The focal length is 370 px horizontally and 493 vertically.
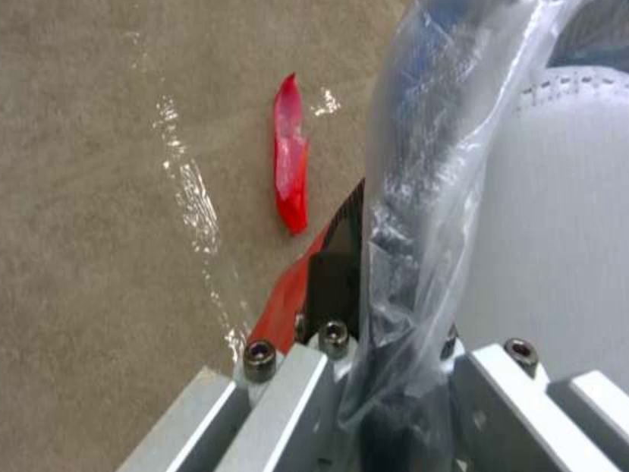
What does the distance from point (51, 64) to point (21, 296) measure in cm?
26.5

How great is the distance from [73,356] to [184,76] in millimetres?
351

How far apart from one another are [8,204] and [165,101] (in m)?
0.22

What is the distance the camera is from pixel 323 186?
609 millimetres

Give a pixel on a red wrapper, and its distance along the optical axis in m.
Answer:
[291, 154], 0.563 m

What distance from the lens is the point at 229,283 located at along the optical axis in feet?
1.67

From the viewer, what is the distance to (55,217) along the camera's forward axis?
18.68 inches

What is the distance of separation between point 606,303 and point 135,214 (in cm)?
50.8

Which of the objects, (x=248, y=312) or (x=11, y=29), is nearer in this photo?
(x=248, y=312)

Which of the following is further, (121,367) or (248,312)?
(248,312)

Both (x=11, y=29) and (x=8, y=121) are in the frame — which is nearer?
(x=8, y=121)

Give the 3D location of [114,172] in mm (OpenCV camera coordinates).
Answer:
(-271, -65, 518)

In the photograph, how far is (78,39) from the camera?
0.58m

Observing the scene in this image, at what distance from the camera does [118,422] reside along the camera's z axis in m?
0.42

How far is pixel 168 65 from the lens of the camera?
60.6cm

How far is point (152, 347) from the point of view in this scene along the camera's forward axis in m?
0.45

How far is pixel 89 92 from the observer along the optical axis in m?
0.55

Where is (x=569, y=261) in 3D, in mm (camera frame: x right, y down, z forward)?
(109, 8, 153)
